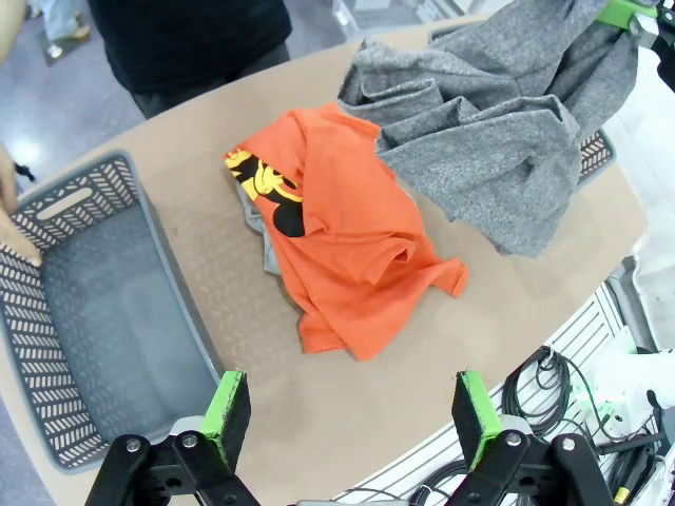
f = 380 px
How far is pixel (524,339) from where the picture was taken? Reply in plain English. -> In this image, the depth of pixel (524,339) is roughly 20.4 in.
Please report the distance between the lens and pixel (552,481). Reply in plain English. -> Pixel (552,481) is at a depth of 3.1 in.
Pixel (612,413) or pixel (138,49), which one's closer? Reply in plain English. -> For pixel (138,49) versus pixel (612,413), closer to the camera is pixel (138,49).
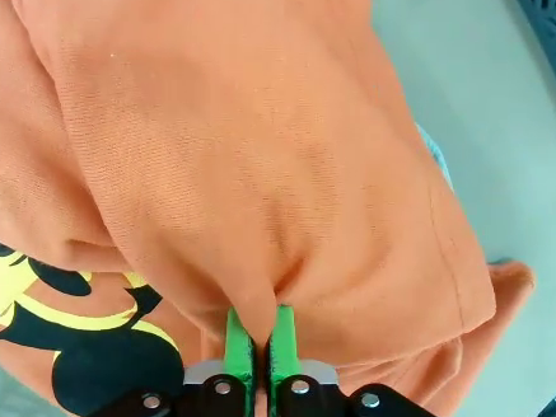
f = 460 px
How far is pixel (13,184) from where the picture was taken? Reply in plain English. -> In this image, the depth of pixel (13,184) is roughly 4.3 in.
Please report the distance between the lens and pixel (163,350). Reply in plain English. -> Pixel (163,350) is at a depth of 5.7 in.
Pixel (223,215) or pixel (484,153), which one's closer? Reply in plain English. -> For pixel (484,153) versus pixel (223,215), closer to the camera is pixel (223,215).
